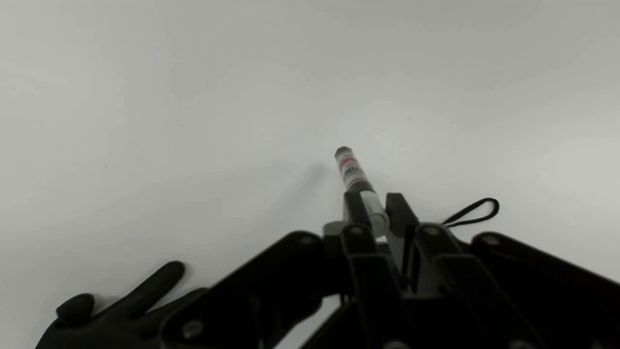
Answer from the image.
Question: Estimate how far from the lens the point at (590, 18) is.
(A) 37.5 centimeters (B) 109.9 centimeters (C) 64.2 centimeters (D) 21.9 centimeters
Answer: A

Question: How far does the point at (166, 257) lie from the point of view of this shot?
(A) 55.2 centimeters (B) 150.6 centimeters (C) 33.4 centimeters (D) 91.2 centimeters
Answer: C

Question: What's the z-distance of the point at (468, 171) from the camera?
(A) 70.9 centimeters (B) 35.9 centimeters
Answer: B

Question: What distance is the point at (302, 159) from the camera at?
(A) 4.2 centimeters (B) 8.5 centimeters (C) 17.2 centimeters (D) 34.7 centimeters
Answer: D

Question: distance from the point at (166, 257) to the point at (302, 159)?
(A) 8.9 centimeters (B) 15.8 centimeters
Answer: B

Question: What is the depth value of the point at (204, 79)?
(A) 18.6 centimeters (B) 34.3 centimeters
Answer: B

